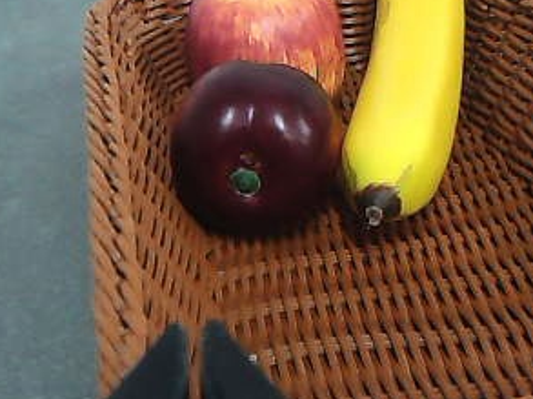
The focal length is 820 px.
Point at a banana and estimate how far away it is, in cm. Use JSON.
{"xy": [410, 20], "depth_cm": 34.4}
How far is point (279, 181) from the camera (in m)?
0.295
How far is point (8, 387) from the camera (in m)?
0.280
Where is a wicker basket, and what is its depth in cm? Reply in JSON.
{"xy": [473, 332], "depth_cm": 27.1}
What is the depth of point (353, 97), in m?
0.366
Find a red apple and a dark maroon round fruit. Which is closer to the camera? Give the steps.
Red apple: at (268, 20), depth ≈ 33.6 cm
Dark maroon round fruit: at (255, 146), depth ≈ 29.1 cm
Compare the depths: 29.1 < 33.6
Closer to the camera: dark maroon round fruit
